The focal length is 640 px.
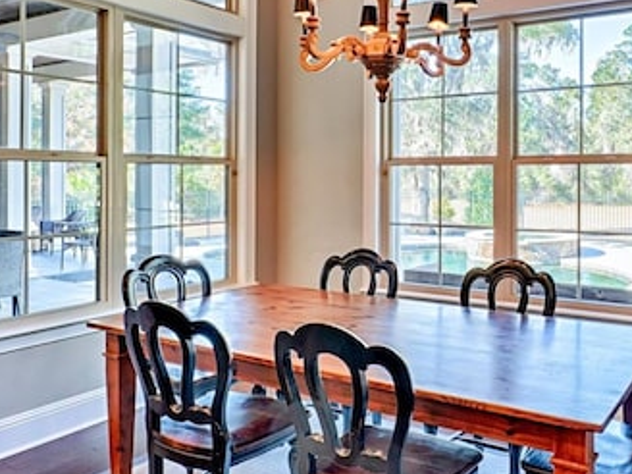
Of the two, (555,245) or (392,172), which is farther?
(392,172)

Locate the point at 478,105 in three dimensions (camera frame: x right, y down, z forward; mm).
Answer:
(1047, -850, 3965)

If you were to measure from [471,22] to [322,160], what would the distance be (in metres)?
1.47

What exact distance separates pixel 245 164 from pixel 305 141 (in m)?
0.46

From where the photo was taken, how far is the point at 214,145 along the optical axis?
469 cm

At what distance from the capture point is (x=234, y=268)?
484cm

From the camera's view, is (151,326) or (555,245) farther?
(555,245)

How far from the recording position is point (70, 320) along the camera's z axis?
3.93 metres

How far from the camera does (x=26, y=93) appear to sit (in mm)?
3672

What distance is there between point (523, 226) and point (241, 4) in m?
2.54

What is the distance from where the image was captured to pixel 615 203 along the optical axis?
3431 mm

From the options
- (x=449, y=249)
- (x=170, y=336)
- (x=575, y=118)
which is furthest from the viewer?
(x=449, y=249)

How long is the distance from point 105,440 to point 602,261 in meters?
2.90

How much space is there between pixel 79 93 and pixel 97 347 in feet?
4.80

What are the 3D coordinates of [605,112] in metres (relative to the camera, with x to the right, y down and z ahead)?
(1.66, -0.71, 3.43)

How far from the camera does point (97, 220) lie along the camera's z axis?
13.2 ft

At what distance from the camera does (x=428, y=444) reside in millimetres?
2237

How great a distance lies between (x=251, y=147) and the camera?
15.6ft

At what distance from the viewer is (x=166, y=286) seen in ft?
14.7

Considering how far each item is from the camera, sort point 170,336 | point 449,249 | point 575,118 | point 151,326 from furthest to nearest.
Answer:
point 449,249, point 575,118, point 170,336, point 151,326

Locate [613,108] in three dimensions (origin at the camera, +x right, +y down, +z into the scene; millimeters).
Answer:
(1696, -730, 3394)

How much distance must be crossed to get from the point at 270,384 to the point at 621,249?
219 cm

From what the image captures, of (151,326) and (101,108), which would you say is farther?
(101,108)
